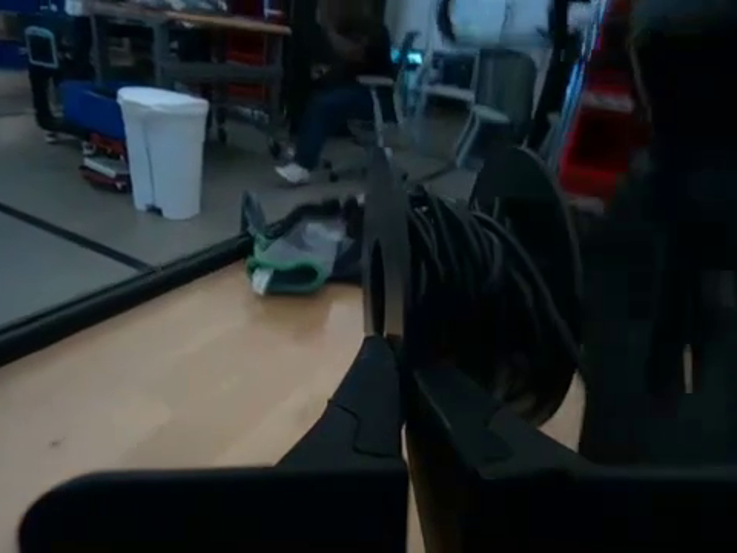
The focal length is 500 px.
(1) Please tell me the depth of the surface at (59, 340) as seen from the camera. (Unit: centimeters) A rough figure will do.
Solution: 36 cm.
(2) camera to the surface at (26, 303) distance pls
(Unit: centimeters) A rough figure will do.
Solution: It's about 181 cm away.
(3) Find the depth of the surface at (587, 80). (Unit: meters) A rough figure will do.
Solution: 1.60 m or so.
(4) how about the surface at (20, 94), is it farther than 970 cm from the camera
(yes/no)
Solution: No.
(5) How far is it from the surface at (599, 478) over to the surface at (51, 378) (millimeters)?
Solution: Roughly 368 mm in a straight line.
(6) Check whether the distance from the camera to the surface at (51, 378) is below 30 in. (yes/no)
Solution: Yes.
